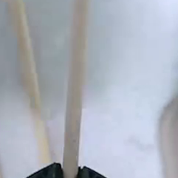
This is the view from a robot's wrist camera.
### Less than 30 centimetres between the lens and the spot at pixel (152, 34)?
Yep

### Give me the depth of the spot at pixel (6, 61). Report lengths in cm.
14.9 centimetres

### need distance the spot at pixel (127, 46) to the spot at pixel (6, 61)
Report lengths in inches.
2.2 inches

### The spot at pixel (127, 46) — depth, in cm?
16.1 centimetres

